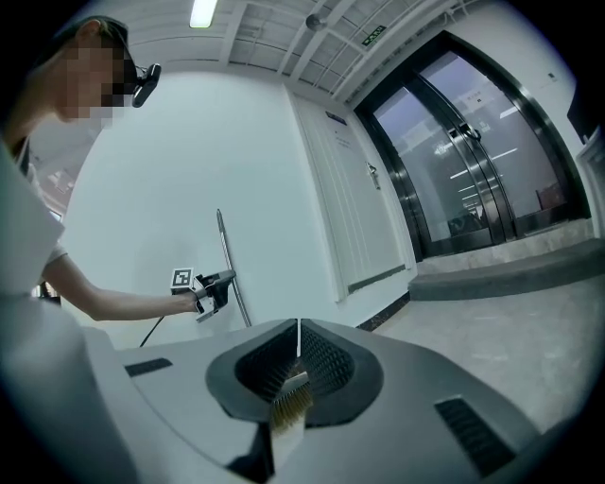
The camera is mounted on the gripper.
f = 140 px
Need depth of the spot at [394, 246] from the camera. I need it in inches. Estimated at 46.6 inches.
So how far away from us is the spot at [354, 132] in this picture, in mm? That's 1415 millimetres.
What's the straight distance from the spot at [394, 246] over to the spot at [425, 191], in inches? The distance is about 31.0 inches.
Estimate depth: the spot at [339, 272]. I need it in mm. Roughly 760 millimetres.
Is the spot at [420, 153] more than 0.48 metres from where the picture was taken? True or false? true
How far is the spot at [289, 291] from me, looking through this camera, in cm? About 63.8 centimetres.
